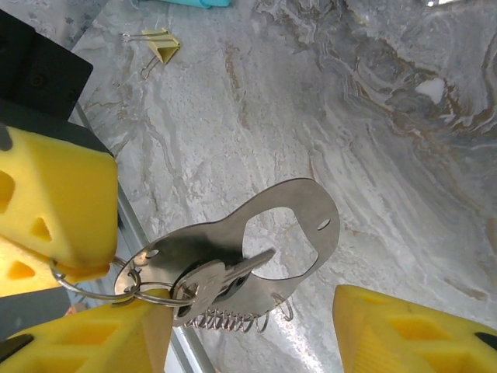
In a mirror-image copy of this picture, where would the flat metal bottle opener at x=264, y=229 be relative to the yellow binder clip at x=159, y=45: right or left?
left
When adding a border on one side to centre the yellow binder clip at x=159, y=45, which side gets the border, left or right?
left
